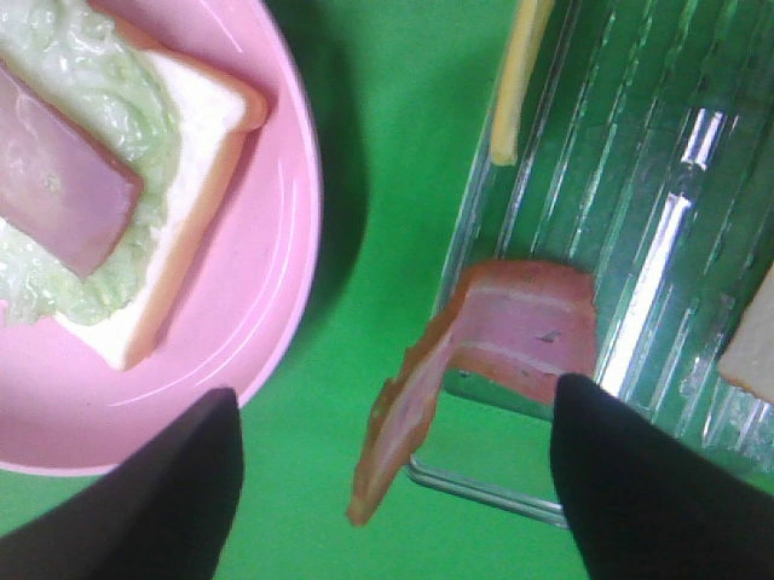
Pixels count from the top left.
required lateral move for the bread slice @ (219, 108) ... left
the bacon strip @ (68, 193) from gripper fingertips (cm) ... 13
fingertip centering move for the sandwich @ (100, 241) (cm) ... left 9 / up 1
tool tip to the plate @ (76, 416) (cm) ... 16
